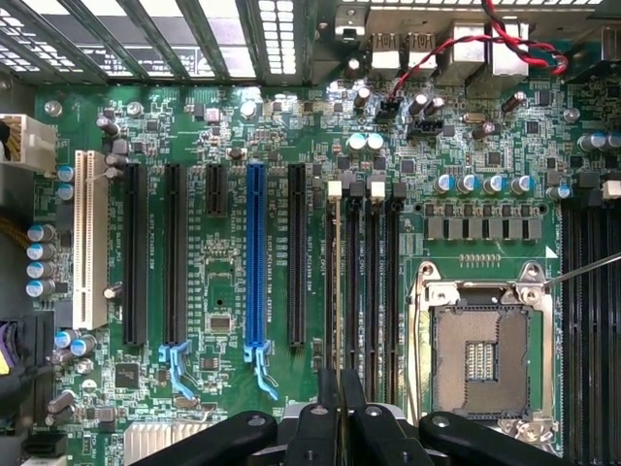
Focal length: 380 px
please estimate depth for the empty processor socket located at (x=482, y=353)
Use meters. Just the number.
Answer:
0.198
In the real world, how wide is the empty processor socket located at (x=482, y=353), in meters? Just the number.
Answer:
0.050
